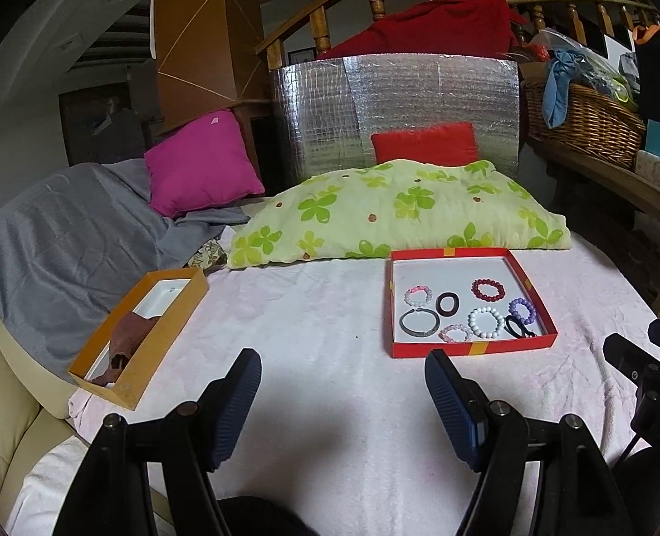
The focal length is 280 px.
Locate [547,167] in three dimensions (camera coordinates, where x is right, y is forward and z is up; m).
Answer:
(0.955, 0.894, 0.462)

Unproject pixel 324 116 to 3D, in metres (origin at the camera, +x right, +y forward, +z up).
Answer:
(-0.028, 1.040, 0.631)

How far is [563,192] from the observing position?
35.21 inches

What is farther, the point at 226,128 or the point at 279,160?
the point at 279,160

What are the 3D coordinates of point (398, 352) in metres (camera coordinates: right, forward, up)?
(0.096, 0.372, -0.119)

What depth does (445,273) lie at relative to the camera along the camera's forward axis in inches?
20.55

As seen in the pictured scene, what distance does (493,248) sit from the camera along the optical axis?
531 millimetres

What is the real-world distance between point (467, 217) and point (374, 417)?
474 mm

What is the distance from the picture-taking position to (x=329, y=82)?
951 mm

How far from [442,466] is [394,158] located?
1.018 m

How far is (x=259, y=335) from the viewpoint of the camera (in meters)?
0.466

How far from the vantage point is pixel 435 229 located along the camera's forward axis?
0.584 metres

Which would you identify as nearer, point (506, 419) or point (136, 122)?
point (506, 419)

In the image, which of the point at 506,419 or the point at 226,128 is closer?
the point at 506,419

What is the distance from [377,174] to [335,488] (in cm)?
72.6

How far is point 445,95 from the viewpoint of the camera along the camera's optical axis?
878 millimetres

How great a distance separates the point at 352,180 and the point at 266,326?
437 mm

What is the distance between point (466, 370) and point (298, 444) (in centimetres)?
24.4

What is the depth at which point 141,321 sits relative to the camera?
48.0 centimetres

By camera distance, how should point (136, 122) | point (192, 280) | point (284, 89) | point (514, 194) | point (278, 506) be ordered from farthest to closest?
1. point (136, 122)
2. point (284, 89)
3. point (514, 194)
4. point (192, 280)
5. point (278, 506)

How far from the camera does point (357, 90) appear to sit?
95.2cm

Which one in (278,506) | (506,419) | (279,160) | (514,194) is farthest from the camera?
(279,160)

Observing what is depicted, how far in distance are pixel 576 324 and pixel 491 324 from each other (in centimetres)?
18.4
